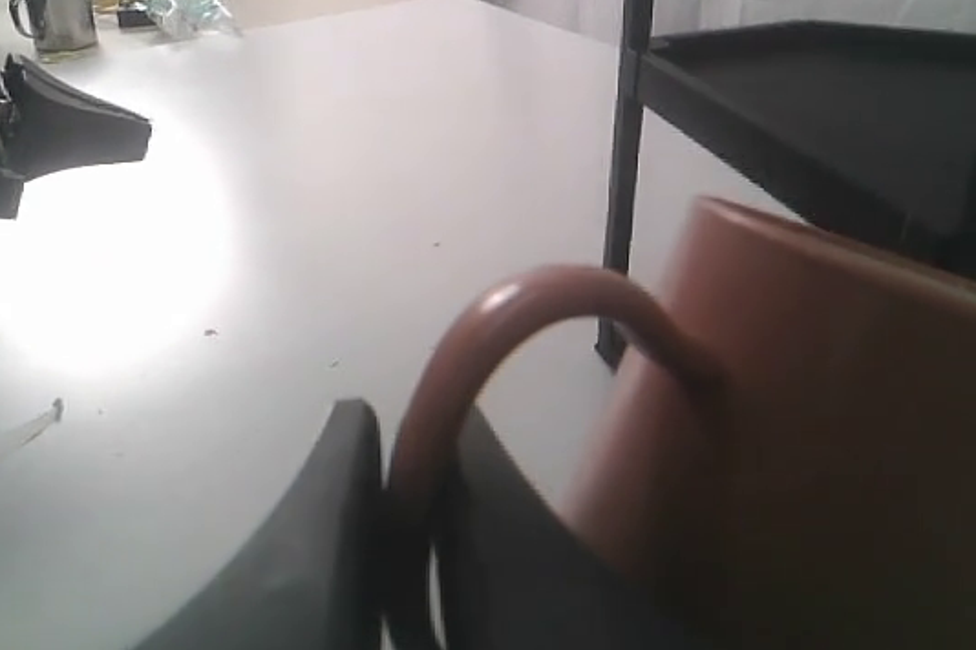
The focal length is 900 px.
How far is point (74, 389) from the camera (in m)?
0.523
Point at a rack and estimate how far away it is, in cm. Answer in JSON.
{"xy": [848, 119], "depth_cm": 36.1}
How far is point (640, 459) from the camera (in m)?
0.115
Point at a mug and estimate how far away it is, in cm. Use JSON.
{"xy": [55, 0], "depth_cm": 118.0}
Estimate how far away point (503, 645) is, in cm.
6.6
